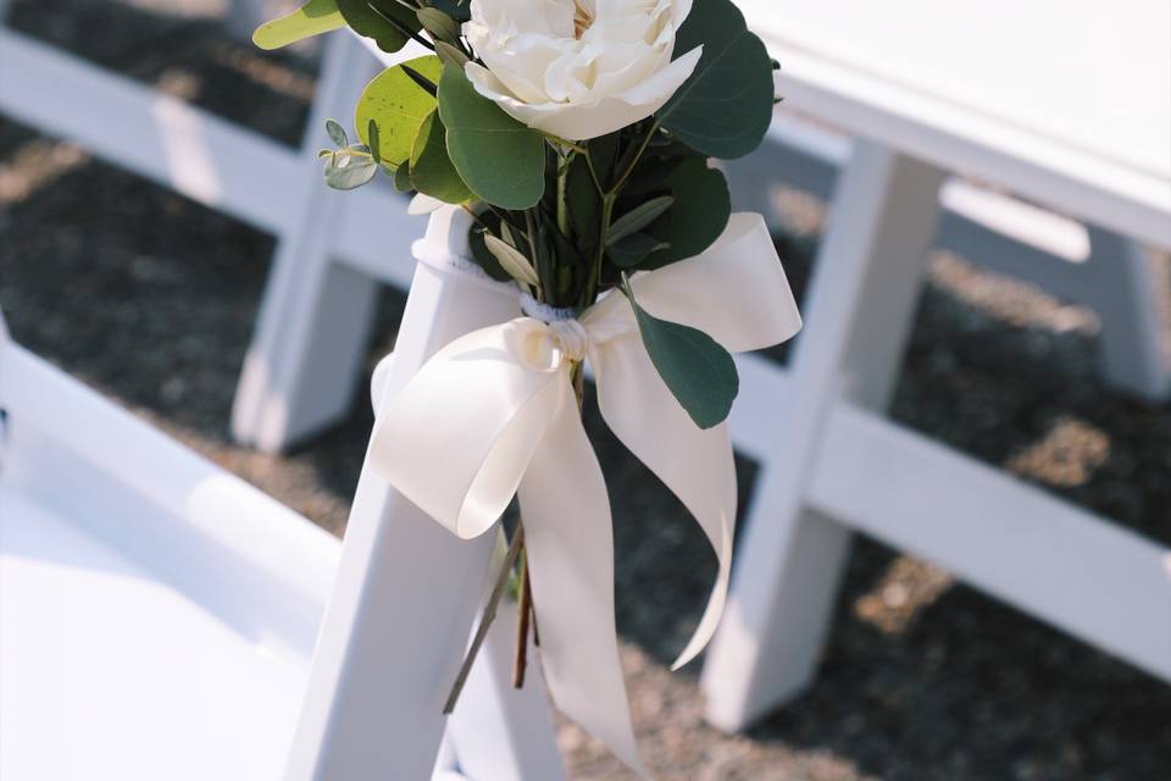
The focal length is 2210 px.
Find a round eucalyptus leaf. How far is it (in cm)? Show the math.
Pixel: (490, 145)
Opposite edges: (443, 67), (533, 205)
Apparent span = sqrt((533 - 443)**2 + (205 - 67)**2) = 165 px
Physical span ~ 5.8 cm
Distance = focal length * physical span / apparent span = 2210 * 5.8 / 165 = 77.7 cm
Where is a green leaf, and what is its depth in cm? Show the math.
Pixel: (689, 366)
Opposite edges: (623, 280), (727, 415)
Apparent span = sqrt((727 - 623)**2 + (415 - 280)**2) = 170 px
Physical span ~ 6.2 cm
Distance = focal length * physical span / apparent span = 2210 * 6.2 / 170 = 80.6 cm
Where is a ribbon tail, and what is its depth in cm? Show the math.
Pixel: (673, 457)
Opposite edges: (620, 337), (722, 613)
Apparent span = sqrt((722 - 620)**2 + (613 - 337)**2) = 294 px
Physical span ~ 11.6 cm
Distance = focal length * physical span / apparent span = 2210 * 11.6 / 294 = 87.2 cm
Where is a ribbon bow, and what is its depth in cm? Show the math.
Pixel: (555, 467)
Opposite edges: (550, 692), (741, 214)
Apparent span = sqrt((741 - 550)**2 + (692 - 214)**2) = 515 px
Physical span ~ 19.9 cm
Distance = focal length * physical span / apparent span = 2210 * 19.9 / 515 = 85.4 cm
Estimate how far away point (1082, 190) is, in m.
1.307
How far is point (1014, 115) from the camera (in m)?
1.366
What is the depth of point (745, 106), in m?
0.809
